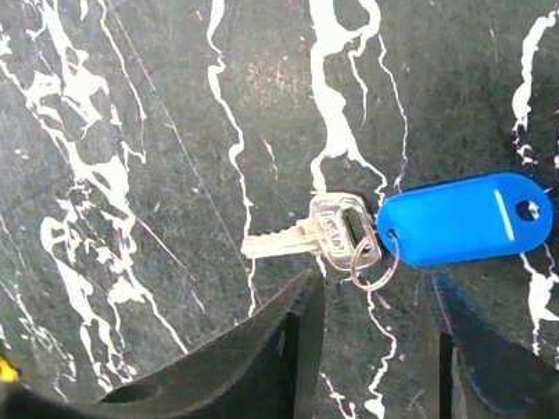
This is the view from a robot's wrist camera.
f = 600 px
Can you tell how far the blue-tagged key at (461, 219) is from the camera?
~145 mm
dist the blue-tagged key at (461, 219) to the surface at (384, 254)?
~33 mm
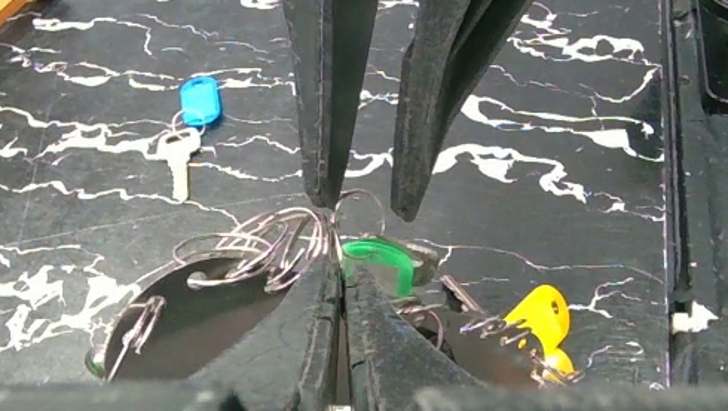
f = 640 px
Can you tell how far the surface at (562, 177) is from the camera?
~311 mm
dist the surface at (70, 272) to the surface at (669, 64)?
~336 mm
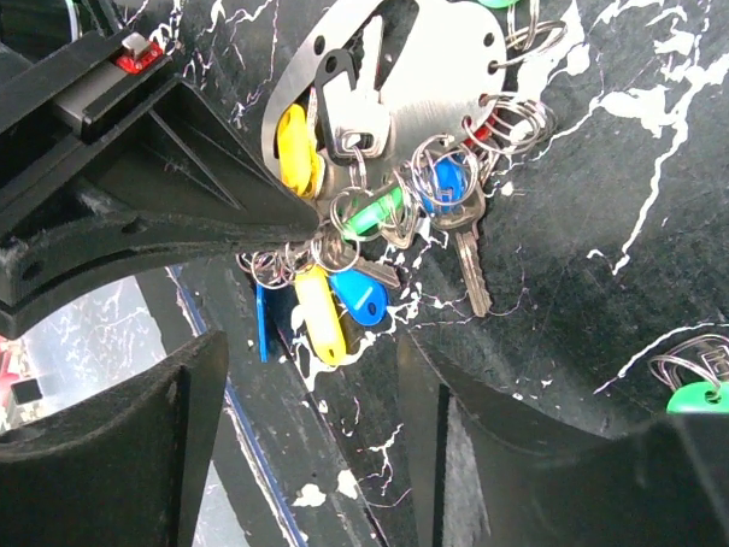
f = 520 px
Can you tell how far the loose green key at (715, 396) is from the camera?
~145 mm
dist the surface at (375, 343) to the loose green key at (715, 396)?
~124 mm
